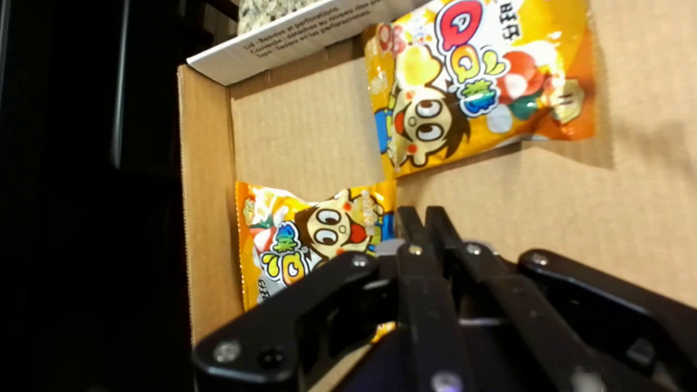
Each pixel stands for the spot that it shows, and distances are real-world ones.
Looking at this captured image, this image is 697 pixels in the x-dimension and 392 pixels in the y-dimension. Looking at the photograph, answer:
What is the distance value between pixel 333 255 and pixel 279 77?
5.00 inches

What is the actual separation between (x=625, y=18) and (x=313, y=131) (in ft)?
0.557

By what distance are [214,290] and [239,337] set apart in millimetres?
179

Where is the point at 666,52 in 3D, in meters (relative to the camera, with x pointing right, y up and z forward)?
(0.137, 0.063, 0.173)

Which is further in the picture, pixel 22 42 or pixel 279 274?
pixel 22 42

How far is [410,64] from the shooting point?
20.5 cm

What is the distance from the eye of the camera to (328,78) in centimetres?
25.3

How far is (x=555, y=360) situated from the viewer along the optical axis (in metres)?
0.074

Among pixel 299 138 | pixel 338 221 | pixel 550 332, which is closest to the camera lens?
pixel 550 332

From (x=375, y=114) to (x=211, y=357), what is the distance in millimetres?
170

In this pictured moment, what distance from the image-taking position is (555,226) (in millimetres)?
189

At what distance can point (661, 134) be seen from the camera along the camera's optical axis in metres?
0.173

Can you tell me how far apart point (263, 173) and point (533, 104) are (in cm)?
17.0

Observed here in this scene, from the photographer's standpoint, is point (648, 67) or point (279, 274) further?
point (279, 274)

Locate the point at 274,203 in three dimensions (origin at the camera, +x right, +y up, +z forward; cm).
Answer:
(-4.8, -0.4, 25.1)

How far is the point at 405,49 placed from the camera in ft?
0.677

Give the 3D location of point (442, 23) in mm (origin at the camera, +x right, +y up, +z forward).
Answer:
(45, 86, 198)

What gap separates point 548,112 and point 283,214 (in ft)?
0.508

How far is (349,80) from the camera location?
0.246 meters

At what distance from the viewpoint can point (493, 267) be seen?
0.392 ft

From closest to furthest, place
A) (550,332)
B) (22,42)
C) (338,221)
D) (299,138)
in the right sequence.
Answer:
1. (550,332)
2. (338,221)
3. (299,138)
4. (22,42)

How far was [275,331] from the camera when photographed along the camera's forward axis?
0.092 m

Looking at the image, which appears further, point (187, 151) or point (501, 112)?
point (187, 151)
